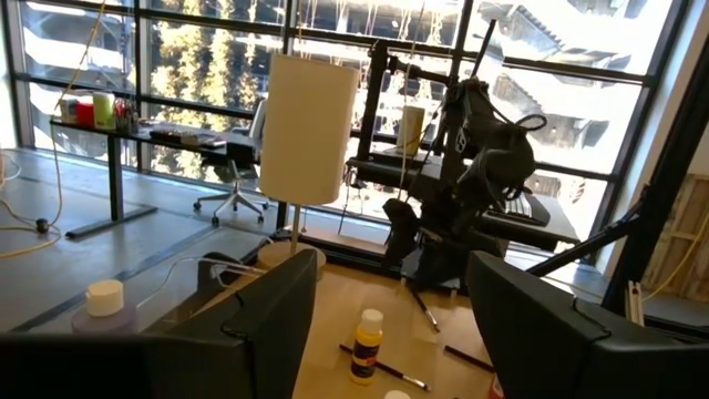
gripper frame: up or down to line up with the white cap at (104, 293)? The gripper should go down.
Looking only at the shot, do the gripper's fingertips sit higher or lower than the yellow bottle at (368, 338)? The gripper's fingertips are higher in the shot.
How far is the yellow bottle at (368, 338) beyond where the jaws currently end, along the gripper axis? 27.7 cm along the approach axis.
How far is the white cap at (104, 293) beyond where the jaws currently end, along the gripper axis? 16.9 cm along the approach axis.
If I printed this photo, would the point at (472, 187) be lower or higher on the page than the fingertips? In the photo, the point at (472, 187) appears higher than the fingertips.
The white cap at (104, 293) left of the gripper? Yep
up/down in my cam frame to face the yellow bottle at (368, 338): I'd say down.
